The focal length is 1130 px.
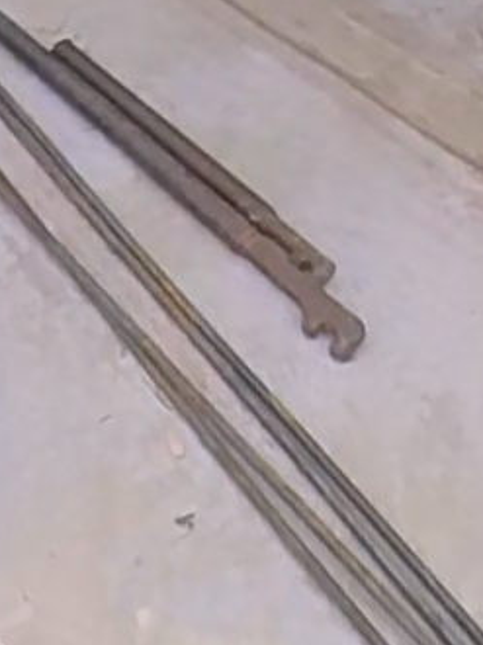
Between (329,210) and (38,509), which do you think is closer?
(38,509)

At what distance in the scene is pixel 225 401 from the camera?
0.91 meters

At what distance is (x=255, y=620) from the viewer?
818 millimetres

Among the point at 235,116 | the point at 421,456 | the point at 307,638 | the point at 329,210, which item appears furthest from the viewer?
the point at 235,116

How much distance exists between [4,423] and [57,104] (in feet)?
1.32

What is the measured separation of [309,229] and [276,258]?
2.26 inches

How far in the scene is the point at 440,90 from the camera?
47.50 inches

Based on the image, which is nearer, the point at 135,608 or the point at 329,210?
the point at 135,608

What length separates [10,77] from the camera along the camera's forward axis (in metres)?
1.23

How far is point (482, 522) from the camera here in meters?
0.86

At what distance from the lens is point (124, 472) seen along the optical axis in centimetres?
88.9

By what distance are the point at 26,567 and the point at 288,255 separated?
0.35 metres

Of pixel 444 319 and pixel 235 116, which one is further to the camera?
pixel 235 116

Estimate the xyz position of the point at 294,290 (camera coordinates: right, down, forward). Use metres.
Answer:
(0.046, -0.029, 0.993)

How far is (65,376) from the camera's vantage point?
948 mm

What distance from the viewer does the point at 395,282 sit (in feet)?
3.33

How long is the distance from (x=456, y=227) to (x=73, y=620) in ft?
1.66

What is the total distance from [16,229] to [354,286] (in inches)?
12.70

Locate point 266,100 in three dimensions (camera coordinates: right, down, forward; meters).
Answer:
(0.027, -0.236, 1.185)

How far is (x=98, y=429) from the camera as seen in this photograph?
3.012ft

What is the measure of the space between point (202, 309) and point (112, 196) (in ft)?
0.63

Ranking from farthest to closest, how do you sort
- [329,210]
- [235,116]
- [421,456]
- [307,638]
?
[235,116]
[329,210]
[421,456]
[307,638]

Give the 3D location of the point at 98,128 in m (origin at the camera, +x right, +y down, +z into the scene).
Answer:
(-0.147, -0.200, 1.152)
